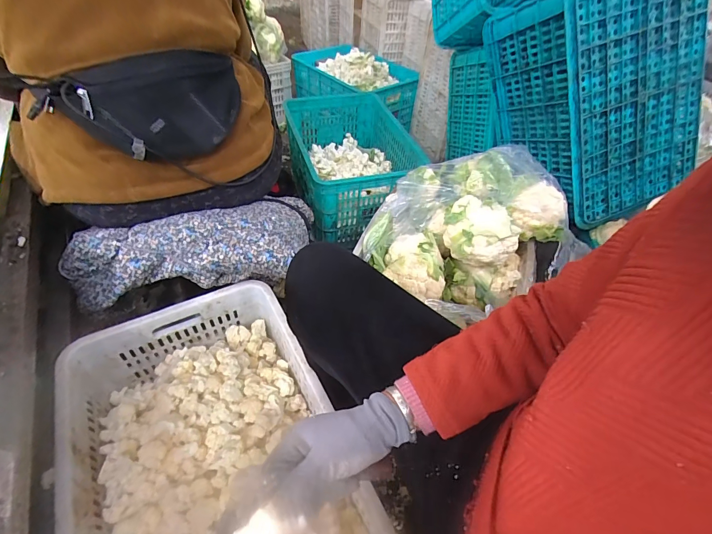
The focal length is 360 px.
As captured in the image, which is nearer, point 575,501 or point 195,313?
point 575,501

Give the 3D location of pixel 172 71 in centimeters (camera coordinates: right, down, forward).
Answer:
(-26.9, -28.7, 52.5)

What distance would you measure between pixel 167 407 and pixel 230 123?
0.494 m

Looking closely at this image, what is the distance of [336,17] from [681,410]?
2.781 metres

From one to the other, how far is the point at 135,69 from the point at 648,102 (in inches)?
38.34

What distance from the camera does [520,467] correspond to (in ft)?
0.615

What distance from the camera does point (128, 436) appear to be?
1.866 ft

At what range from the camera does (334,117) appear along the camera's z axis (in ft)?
4.769

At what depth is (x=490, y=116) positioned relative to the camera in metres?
1.037

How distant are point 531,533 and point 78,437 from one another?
2.059 feet

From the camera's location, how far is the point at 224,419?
1.991 feet

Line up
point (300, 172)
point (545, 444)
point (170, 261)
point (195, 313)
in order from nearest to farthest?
point (545, 444), point (170, 261), point (195, 313), point (300, 172)

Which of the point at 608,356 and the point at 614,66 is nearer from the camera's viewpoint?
the point at 608,356

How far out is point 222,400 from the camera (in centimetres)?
61.9

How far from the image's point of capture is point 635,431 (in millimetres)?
152

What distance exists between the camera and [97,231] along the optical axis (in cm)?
65.3

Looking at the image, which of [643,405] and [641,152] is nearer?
[643,405]

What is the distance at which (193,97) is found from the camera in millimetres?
559

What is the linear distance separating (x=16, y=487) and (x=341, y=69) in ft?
5.721

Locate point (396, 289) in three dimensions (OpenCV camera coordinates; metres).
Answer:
(0.055, 0.032, 0.493)

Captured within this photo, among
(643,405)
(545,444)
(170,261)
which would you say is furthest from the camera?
(170,261)

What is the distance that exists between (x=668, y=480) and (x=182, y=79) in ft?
2.165

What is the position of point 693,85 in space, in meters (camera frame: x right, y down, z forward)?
(0.739, -0.399, 0.786)
